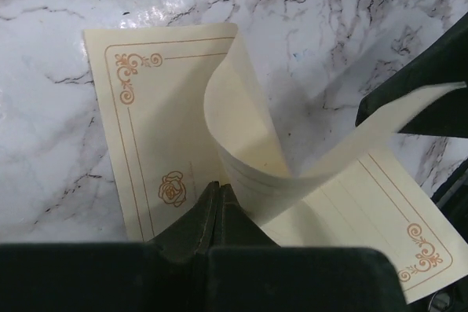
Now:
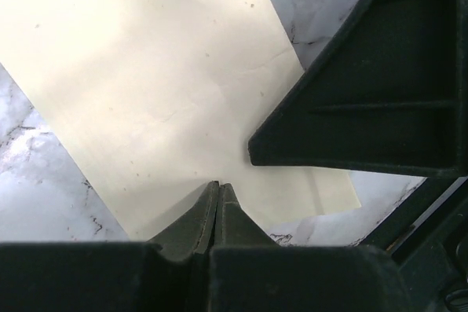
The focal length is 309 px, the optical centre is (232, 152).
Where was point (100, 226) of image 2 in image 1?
hidden
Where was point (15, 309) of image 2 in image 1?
on the gripper
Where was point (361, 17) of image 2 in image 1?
moved
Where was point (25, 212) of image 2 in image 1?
hidden
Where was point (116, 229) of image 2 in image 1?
hidden
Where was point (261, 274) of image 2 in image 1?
on the gripper
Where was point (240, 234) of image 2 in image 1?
on the gripper
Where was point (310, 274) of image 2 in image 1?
on the gripper
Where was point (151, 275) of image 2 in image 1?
on the gripper
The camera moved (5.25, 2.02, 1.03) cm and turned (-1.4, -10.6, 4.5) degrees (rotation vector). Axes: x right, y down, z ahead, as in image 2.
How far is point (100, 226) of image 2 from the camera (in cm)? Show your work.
Match in image 1: hidden, so can't triangulate
Depth by eye ≈ 13.9 cm
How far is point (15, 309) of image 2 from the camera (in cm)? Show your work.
Match in image 1: it moves with the camera, so can't triangulate
Depth by eye ≈ 3.0 cm
